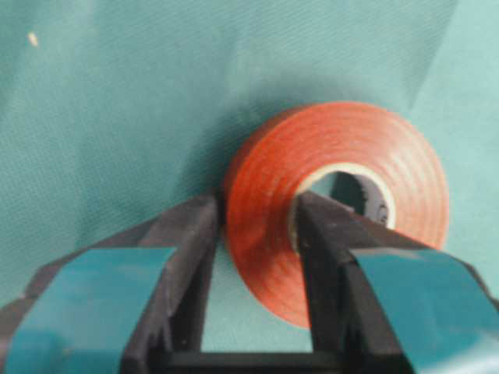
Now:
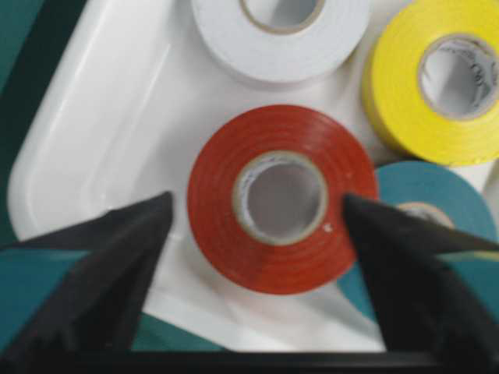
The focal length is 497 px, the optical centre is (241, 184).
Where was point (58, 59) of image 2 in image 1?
out of view
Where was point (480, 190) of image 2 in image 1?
out of view
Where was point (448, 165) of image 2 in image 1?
out of view
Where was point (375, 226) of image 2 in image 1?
on the gripper
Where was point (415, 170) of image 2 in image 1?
out of view
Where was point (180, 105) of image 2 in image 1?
out of view
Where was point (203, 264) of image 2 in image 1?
out of view
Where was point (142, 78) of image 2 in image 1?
out of view
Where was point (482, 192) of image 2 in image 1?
out of view
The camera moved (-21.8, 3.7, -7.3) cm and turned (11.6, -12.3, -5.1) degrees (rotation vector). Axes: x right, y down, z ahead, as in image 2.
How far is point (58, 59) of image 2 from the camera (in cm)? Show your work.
In image 1: out of view, so can't triangulate
Depth by eye ~ 22.7 cm
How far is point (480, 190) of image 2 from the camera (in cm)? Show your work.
In image 1: out of view, so can't triangulate
Depth by eye ~ 22.5 cm
